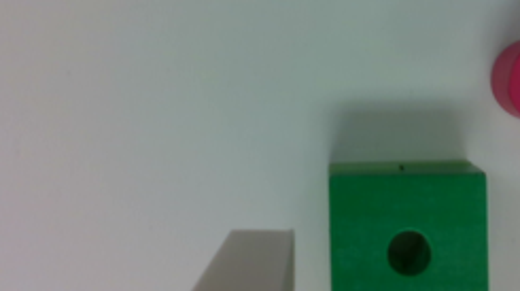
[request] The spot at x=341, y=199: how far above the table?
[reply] 2.8 cm
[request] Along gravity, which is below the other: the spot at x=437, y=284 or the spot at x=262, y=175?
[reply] the spot at x=262, y=175
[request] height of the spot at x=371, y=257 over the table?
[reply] 2.8 cm
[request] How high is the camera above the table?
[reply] 27.5 cm
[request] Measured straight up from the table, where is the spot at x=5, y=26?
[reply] 0.0 cm
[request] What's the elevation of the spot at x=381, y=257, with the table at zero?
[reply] 2.9 cm
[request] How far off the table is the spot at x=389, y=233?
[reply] 2.9 cm
